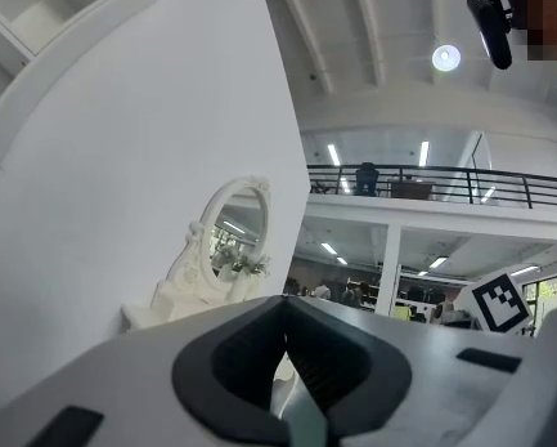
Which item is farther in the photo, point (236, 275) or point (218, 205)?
point (236, 275)

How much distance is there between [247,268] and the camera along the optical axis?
3.602ft

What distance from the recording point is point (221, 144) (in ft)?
3.11

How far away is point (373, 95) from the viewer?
13.794 feet

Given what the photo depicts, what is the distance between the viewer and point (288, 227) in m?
1.70

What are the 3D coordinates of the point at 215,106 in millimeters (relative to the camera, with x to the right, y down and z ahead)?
(-327, -590, 861)

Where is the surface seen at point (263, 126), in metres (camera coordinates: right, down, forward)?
(-0.107, -0.648, 1.208)

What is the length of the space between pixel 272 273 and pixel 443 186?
12.493ft

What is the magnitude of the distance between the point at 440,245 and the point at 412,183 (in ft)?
5.38

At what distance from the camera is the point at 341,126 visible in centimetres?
459.9

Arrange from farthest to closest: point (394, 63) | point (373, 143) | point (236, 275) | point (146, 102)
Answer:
point (373, 143) → point (394, 63) → point (236, 275) → point (146, 102)

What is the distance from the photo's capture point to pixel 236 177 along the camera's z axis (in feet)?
3.55

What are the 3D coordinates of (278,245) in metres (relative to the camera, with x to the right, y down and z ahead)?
(0.000, 0.178, 1.575)

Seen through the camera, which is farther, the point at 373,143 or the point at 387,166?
the point at 373,143

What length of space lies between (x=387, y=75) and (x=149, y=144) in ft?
18.80

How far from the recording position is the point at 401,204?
3.08 meters

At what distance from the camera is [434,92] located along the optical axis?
3453mm

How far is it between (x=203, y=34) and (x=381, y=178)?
160.51 inches

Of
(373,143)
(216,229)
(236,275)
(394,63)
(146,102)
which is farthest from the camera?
(373,143)

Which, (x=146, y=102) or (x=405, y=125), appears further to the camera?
(x=405, y=125)

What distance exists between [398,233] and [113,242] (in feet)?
11.58

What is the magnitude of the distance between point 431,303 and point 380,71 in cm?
527.5

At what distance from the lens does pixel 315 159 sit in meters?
6.02
